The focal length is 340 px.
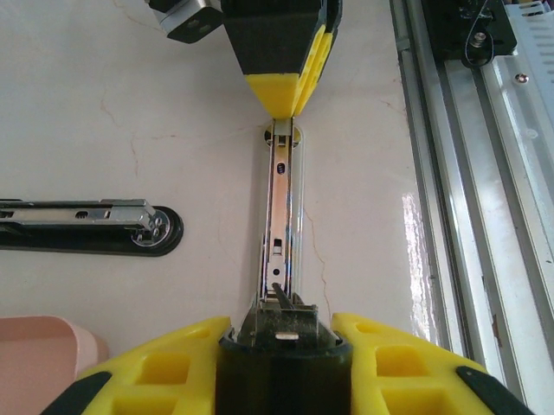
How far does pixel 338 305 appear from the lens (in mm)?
220

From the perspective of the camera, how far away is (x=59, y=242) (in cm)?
23.8

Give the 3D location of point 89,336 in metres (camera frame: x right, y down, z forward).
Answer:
(-0.108, 0.074, 0.193)

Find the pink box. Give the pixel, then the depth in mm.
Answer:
(35, 350), 214 mm

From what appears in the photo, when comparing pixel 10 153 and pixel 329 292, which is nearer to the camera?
pixel 329 292

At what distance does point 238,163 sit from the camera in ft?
0.882

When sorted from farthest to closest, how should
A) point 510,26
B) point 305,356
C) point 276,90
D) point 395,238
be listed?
point 510,26, point 395,238, point 276,90, point 305,356

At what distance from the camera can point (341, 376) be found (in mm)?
67

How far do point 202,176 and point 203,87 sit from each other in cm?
9.3

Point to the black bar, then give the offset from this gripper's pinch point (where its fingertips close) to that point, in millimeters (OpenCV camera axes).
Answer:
[87,226], offset (-129, -21, 134)

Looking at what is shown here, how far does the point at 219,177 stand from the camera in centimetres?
26.4

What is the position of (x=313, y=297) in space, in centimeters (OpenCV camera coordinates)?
(2.4, 5.9, 22.2)

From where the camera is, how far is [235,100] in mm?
296

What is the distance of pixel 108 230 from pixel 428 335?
0.220 meters

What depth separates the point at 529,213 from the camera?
0.239 m

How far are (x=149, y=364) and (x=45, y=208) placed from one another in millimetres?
210

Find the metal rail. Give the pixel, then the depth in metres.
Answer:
[281,217], 0.216 metres

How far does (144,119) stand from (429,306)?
0.870ft

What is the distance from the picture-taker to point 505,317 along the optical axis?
21.2cm

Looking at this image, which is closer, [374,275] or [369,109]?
[374,275]
